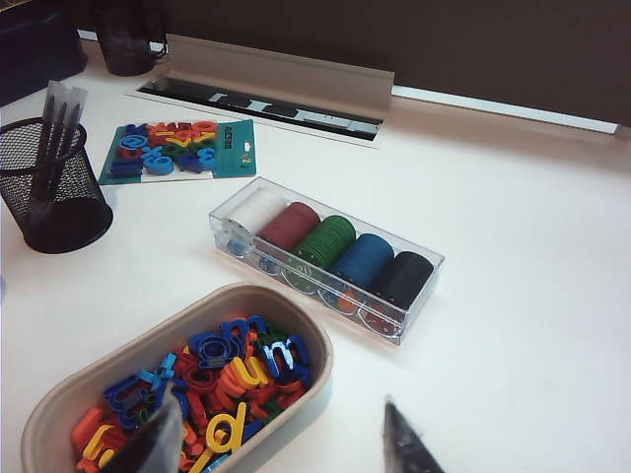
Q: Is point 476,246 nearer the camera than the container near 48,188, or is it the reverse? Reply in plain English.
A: Weighing point 476,246 against the container near 48,188 for camera distance, the nearer is the container near 48,188.
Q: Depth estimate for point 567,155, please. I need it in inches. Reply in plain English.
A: Point 567,155 is at a depth of 22.9 inches.
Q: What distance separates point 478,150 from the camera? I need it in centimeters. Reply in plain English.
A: The range from the camera to point 478,150 is 58.7 centimeters.
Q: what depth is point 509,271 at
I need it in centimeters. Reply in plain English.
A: Point 509,271 appears at a camera distance of 43.0 centimeters.
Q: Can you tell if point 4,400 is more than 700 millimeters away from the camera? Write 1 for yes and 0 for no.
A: 0
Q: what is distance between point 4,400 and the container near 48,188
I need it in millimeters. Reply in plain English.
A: The distance separating point 4,400 and the container near 48,188 is roughly 172 millimeters.
